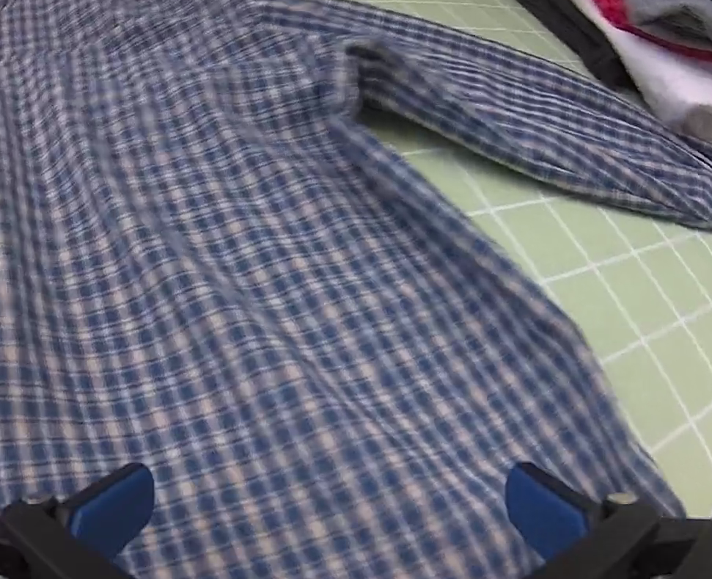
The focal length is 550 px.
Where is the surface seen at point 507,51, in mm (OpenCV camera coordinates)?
(103, -163, 333)

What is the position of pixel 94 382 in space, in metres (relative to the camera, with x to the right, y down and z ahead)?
(-0.082, 0.028, 0.154)

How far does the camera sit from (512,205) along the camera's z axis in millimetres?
248

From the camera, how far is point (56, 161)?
204mm

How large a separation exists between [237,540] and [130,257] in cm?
10.6

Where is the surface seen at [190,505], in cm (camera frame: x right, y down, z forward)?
(-4.7, 6.1, 14.1)

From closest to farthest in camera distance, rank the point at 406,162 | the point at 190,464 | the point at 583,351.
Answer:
1. the point at 190,464
2. the point at 583,351
3. the point at 406,162

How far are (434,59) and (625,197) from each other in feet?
0.468

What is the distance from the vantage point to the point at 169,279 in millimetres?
182

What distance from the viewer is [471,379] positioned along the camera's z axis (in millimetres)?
188

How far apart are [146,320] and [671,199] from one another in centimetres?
27.9

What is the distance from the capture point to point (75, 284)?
171 millimetres

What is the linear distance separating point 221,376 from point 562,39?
1.287 feet

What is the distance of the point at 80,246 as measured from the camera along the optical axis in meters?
0.181

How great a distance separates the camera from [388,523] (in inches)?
5.86

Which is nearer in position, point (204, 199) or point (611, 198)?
point (204, 199)

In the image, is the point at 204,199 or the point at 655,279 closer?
the point at 204,199

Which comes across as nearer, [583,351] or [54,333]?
[54,333]

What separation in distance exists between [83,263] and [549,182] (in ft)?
0.721

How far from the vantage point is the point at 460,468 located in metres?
0.166

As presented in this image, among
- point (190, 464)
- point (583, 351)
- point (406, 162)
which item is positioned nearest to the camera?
point (190, 464)

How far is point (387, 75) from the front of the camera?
0.266m
